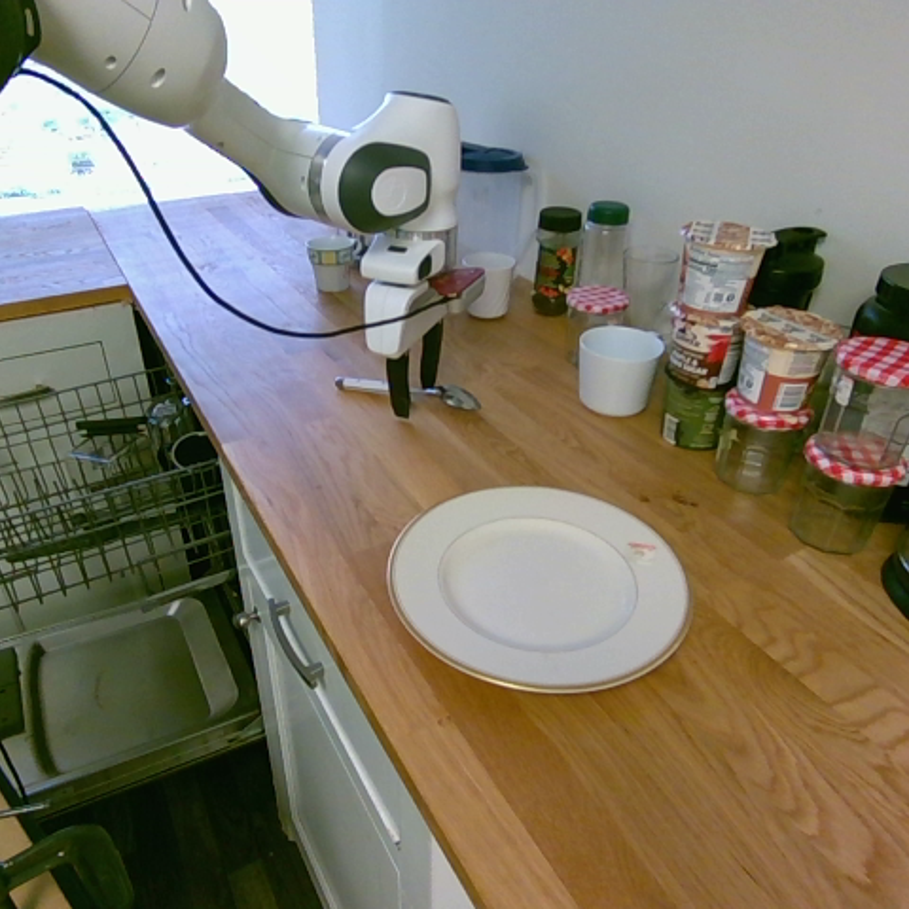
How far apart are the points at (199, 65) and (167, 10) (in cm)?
3.9
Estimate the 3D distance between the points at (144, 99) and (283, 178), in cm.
21.4
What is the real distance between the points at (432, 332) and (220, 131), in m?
0.341
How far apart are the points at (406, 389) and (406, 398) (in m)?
0.014
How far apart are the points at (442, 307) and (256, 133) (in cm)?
28.8
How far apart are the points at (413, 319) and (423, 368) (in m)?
0.137
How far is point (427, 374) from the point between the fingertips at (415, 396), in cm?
4.2
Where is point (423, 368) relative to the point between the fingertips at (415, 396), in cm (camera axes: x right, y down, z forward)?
1.0, -3.9, 2.3
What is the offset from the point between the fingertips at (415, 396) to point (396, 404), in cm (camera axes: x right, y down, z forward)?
-2.2, 1.3, -4.4
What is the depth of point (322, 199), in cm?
69.8
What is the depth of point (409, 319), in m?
0.797
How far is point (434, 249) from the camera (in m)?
0.772
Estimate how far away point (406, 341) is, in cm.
80.1
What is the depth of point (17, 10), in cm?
41.5
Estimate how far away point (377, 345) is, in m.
0.782
